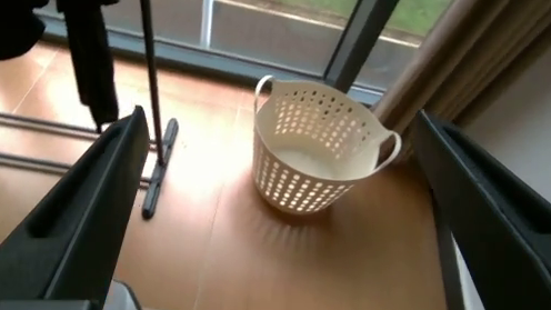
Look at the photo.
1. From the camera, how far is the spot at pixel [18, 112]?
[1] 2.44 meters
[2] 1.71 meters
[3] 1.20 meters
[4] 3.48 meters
3
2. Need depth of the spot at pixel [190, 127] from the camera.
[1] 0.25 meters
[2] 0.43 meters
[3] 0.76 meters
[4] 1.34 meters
4
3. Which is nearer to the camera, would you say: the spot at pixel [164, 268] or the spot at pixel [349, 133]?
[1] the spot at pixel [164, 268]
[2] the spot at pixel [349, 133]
1
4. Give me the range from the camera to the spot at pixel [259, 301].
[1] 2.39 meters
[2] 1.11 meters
2
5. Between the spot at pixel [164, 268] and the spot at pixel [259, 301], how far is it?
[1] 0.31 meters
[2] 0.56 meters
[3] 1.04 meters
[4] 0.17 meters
1
